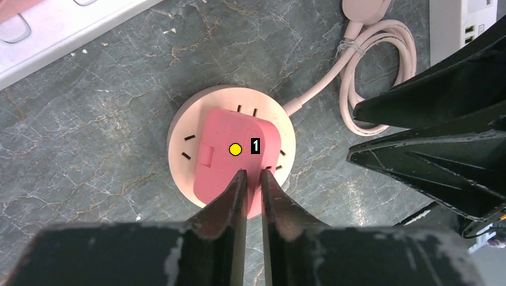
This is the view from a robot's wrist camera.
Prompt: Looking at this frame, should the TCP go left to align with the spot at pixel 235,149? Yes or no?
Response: Yes

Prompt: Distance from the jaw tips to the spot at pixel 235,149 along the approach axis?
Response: 1.7cm

